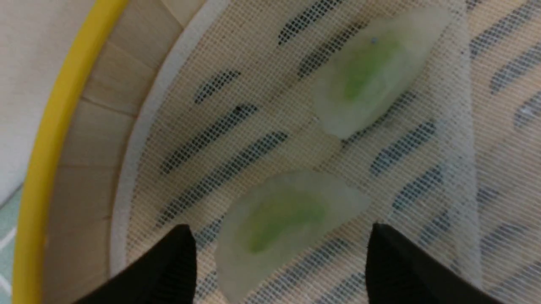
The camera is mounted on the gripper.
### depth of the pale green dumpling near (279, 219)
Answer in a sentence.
In camera coordinates, the pale green dumpling near (279, 219) has a depth of 120 millimeters.

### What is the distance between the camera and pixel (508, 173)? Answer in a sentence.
The image puts pixel (508, 173) at a depth of 114 millimeters.

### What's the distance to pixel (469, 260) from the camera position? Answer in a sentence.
The estimated depth of pixel (469, 260) from the camera is 114 millimeters.

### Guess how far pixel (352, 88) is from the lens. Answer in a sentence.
The distance between the lens and pixel (352, 88) is 119 millimeters.

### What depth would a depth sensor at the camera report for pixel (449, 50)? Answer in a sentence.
The estimated depth of pixel (449, 50) from the camera is 118 millimeters.

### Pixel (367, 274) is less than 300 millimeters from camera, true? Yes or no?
Yes

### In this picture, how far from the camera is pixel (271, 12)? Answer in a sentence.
The z-distance from the camera to pixel (271, 12) is 120 millimeters.

